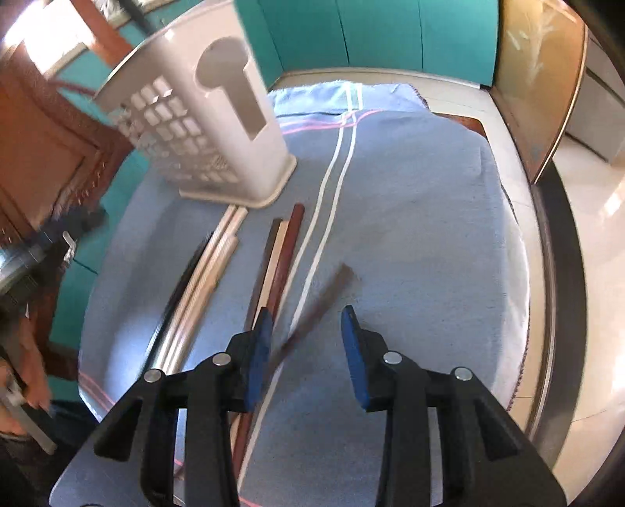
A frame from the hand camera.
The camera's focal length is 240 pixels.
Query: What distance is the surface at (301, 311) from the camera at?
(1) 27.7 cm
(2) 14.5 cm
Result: (2) 14.5 cm
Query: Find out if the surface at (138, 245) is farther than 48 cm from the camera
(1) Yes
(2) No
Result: (2) No
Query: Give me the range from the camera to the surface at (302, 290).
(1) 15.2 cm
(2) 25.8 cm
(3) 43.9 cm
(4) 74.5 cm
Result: (1) 15.2 cm
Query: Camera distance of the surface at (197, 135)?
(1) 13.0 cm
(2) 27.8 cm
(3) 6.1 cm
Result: (1) 13.0 cm
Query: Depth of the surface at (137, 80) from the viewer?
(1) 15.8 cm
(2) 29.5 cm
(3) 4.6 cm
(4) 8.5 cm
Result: (4) 8.5 cm
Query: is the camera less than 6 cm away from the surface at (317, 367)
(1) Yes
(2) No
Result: (2) No
